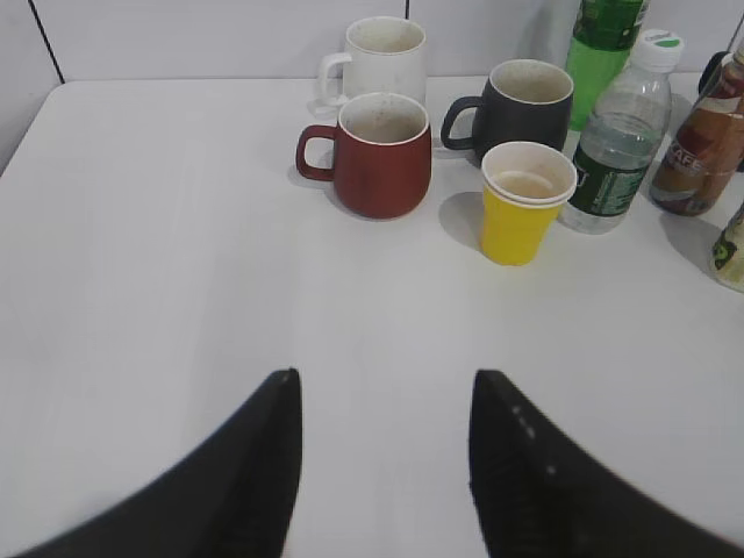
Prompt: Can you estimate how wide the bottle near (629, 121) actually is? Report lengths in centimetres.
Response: 5.4 centimetres.

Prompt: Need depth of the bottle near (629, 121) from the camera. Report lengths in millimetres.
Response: 426 millimetres.

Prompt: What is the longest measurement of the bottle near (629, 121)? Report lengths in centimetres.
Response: 16.7 centimetres.

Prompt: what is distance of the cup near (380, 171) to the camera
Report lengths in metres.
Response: 0.470 metres.

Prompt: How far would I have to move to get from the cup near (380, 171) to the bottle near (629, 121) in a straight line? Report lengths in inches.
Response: 7.5 inches.

